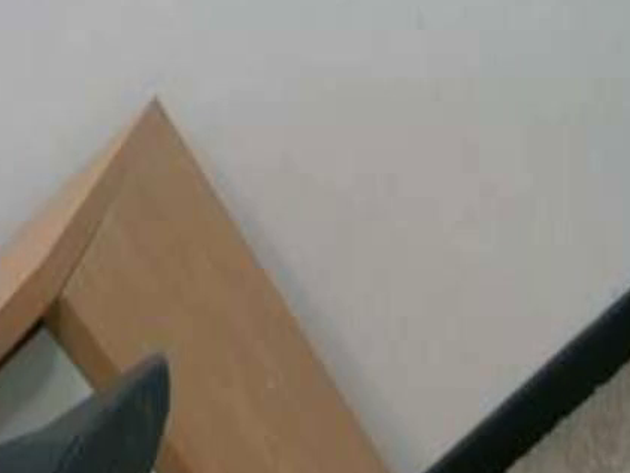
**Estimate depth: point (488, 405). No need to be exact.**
Depth: 790 millimetres.

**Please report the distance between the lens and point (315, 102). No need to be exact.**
Estimated at 699 millimetres.

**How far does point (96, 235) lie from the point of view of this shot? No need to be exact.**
About 404 millimetres.

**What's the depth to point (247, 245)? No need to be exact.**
Depth: 686 millimetres.

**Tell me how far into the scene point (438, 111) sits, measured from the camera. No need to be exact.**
Close to 711 millimetres.

